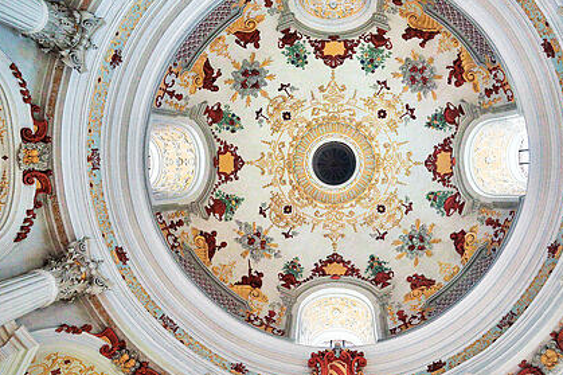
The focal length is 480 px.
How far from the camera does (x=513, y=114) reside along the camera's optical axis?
38.2 feet

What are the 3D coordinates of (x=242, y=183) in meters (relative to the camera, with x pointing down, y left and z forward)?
(-0.13, 1.10, 14.70)

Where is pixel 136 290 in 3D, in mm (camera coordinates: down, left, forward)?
(2233, 3068, 10801)

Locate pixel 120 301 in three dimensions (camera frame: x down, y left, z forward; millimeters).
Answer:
(2334, 3232, 10264)

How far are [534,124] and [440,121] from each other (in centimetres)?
366

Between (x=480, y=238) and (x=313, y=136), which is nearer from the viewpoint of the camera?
(x=480, y=238)

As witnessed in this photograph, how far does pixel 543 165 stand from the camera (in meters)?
9.87

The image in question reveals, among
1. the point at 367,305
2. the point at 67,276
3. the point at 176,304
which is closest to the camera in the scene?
the point at 67,276

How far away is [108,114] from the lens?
1031 cm

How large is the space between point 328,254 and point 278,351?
383 cm

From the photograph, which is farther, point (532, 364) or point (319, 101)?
point (319, 101)

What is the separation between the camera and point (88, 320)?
32.3ft

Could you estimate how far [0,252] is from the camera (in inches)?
335

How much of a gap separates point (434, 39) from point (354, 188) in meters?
5.04

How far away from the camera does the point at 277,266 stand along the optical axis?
14.4 meters

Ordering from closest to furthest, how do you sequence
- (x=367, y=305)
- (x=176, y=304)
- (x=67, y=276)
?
(x=67, y=276) < (x=176, y=304) < (x=367, y=305)

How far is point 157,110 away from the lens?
42.2ft

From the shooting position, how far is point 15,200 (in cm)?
891

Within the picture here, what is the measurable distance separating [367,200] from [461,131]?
11.7 feet

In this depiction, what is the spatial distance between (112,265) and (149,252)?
1.19m

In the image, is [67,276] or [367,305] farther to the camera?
[367,305]

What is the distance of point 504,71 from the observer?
1011 centimetres

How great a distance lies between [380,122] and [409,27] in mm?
3023
